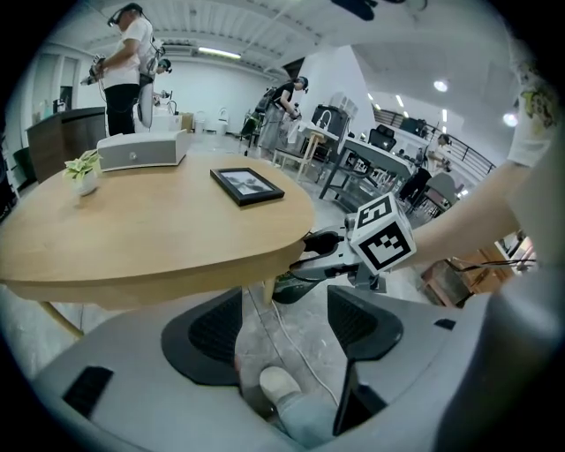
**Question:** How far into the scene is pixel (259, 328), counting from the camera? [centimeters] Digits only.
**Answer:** 42.7

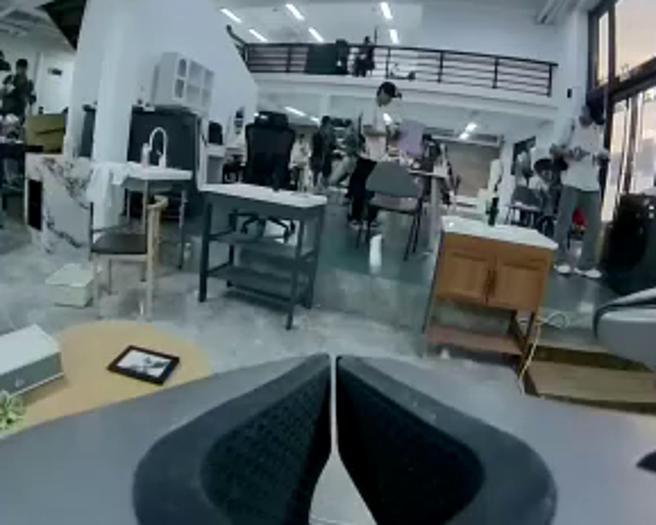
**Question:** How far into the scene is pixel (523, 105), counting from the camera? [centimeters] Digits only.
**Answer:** 580.0

